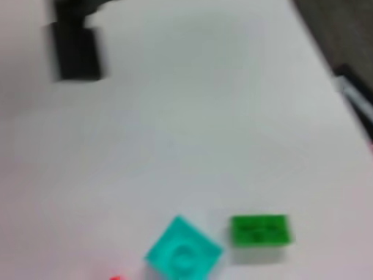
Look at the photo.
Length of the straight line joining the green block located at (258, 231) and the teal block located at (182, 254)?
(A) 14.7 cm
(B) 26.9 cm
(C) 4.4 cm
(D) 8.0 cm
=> C
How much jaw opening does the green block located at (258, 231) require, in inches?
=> 0.7 in
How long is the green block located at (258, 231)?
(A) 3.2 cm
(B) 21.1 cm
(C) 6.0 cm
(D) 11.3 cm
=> A
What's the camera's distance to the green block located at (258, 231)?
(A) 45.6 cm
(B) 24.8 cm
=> B
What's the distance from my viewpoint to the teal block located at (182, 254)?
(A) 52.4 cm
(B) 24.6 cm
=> B
